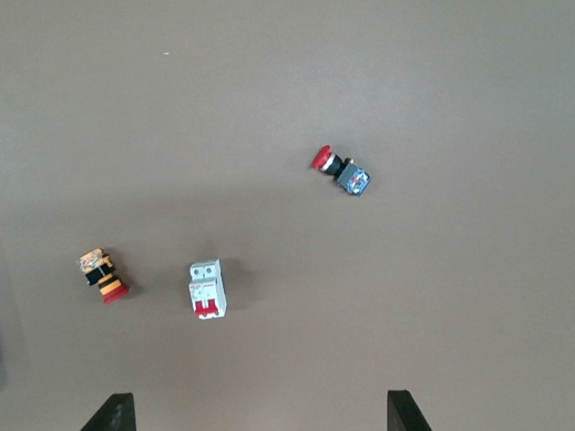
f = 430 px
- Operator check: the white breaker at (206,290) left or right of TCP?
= left
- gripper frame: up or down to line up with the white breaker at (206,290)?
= down
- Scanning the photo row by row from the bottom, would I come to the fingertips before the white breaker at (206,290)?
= yes
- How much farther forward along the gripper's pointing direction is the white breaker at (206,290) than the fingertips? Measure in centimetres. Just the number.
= 41.0
